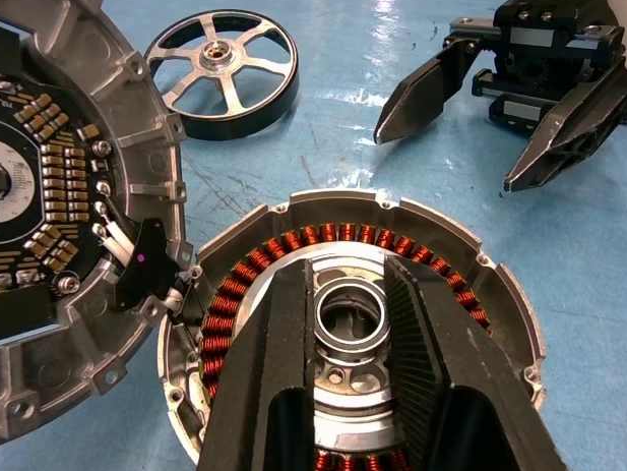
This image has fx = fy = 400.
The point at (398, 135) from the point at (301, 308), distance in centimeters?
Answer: 13.8 cm
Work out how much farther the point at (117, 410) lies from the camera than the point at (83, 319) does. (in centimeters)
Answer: 3.3 cm
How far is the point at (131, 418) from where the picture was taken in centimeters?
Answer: 11.5 cm
